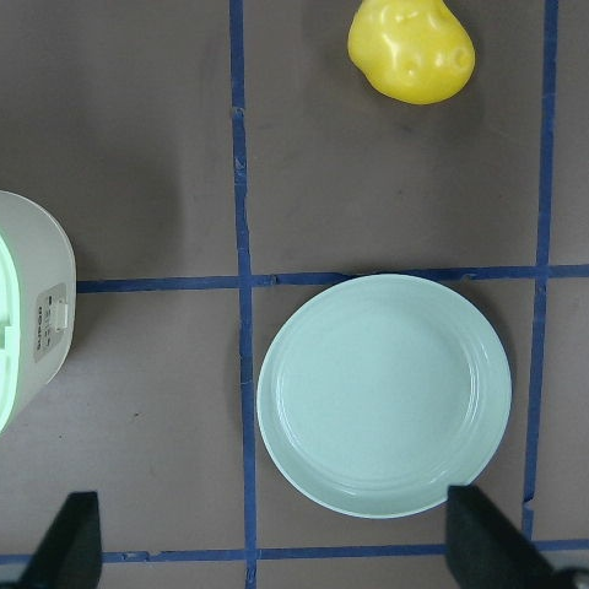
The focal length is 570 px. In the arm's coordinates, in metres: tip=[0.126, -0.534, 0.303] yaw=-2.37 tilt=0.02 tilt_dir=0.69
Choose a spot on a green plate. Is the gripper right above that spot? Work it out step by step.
Green plate: pixel (384, 389)
Spot straight below the gripper: (251, 331)
Offset right in the picture ≈ 0.109 m
Offset up in the picture ≈ -0.049 m
Picture right, in the arm's axes = (cos(yaw), sin(yaw)) = (cos(-2.37), sin(-2.37)) = (-0.717, -0.697)
Picture up, in the arm's axes = (-sin(yaw), cos(yaw)) = (0.697, -0.717)
Move = offset right × picture right + offset up × picture up = 0.109 × (-0.717, -0.697) + (-0.049) × (0.697, -0.717) = (-0.112, -0.041) m
Target = tip + move = (0.126, -0.534) + (-0.112, -0.041) = (0.014, -0.575) m
Length of the move = √((-0.112)² + (-0.041)²) = 0.119 m
Lined up (within 0.02 m)? 0.119 ≥ 0.02, so no
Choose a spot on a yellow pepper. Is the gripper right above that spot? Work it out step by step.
Yellow pepper: pixel (411, 48)
Spot straight below the gripper: (251, 331)
Offset right in the picture ≈ 0.110 m
Offset up in the picture ≈ 0.204 m
Picture right, in the arm's axes = (cos(yaw), sin(yaw)) = (cos(-2.37), sin(-2.37)) = (-0.717, -0.697)
Picture up, in the arm's axes = (-sin(yaw), cos(yaw)) = (0.697, -0.717)
Move = offset right × picture right + offset up × picture up = 0.110 × (-0.717, -0.697) + 0.204 × (0.697, -0.717) = (0.063, -0.223) m
Target = tip + move = (0.126, -0.534) + (0.063, -0.223) = (0.189, -0.757) m
Length of the move = √(0.063² + (-0.223)²) = 0.232 m
Lined up (within 0.02 m)? 0.232 ≥ 0.02, so no
